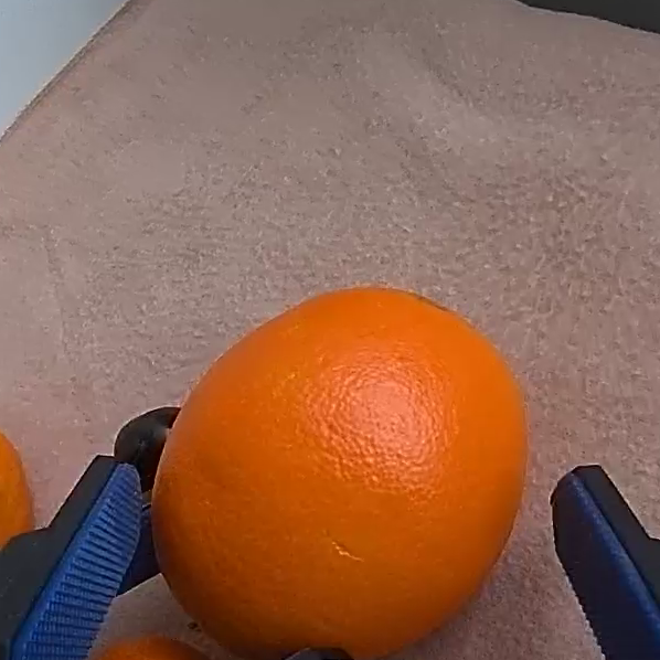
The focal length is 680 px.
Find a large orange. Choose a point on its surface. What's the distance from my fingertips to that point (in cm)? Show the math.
Where the fingertips would meet: at (346, 481), depth ~ 12.9 cm
Large orange: at (346, 461), depth ~ 10.1 cm
Ahead = object depth - fingertip depth = 10.1 - 12.9 = -2.8 cm
Right of the fingertips ~ 0.0 cm
Down from the fingertips ~ -1.1 cm
Straight-line distance = sqrt(ahead**2 + right**2 + down**2) = sqrt((-2.8)**2 + 0.0**2 + (-1.1)**2) = 3.0 cm
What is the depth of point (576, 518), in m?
0.100
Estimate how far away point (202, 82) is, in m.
0.248
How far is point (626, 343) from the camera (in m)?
0.140
